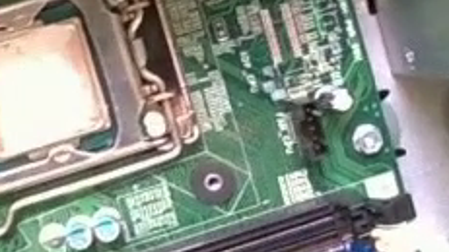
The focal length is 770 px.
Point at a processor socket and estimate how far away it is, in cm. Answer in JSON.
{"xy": [55, 86], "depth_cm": 19.7}
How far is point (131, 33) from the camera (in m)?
0.199
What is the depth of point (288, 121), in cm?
20.7
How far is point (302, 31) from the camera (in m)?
0.205
